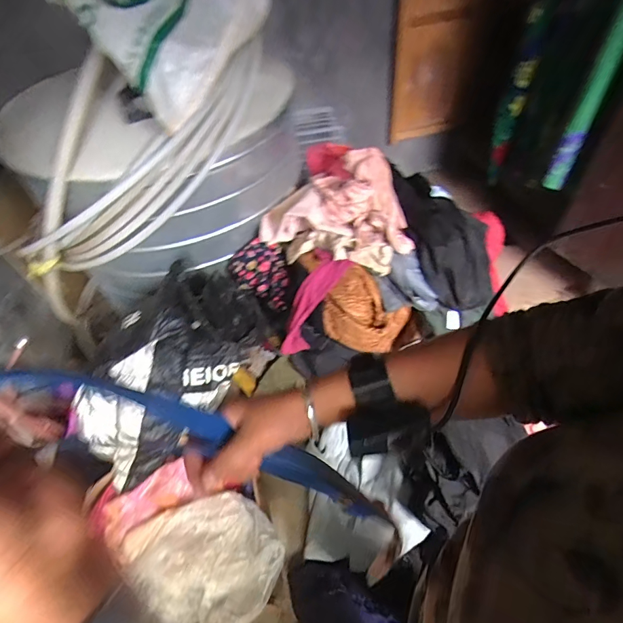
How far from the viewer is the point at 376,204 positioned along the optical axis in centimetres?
113.7

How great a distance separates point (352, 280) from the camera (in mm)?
1068

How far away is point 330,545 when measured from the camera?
1049 millimetres

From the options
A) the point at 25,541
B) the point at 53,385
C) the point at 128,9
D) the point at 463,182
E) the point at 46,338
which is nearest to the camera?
the point at 25,541

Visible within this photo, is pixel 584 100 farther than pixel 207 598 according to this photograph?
Yes

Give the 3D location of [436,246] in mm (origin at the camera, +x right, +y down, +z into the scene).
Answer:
(330, -171, 1027)

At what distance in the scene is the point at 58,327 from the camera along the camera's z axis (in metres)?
1.521

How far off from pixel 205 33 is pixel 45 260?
717 millimetres

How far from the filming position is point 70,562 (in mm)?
190

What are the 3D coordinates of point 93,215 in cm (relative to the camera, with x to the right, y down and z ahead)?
(-58.0, -25.5, 103.6)

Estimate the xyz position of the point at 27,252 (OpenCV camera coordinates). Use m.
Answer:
(-0.745, -0.156, 1.021)

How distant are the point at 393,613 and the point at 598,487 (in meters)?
0.931

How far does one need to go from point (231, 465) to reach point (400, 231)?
0.882m

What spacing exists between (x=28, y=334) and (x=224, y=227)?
870mm

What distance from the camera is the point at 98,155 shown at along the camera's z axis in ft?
3.152

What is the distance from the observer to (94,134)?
949 millimetres

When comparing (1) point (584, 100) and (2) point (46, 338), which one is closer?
(1) point (584, 100)

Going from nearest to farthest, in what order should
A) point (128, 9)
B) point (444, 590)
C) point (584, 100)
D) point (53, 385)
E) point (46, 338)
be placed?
point (444, 590) → point (128, 9) → point (53, 385) → point (584, 100) → point (46, 338)

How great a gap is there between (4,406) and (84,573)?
3.140 ft

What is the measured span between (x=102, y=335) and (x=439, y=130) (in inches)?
73.14

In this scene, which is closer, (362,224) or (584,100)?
(362,224)

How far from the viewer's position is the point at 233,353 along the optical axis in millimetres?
1053

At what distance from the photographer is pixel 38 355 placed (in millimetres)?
1423
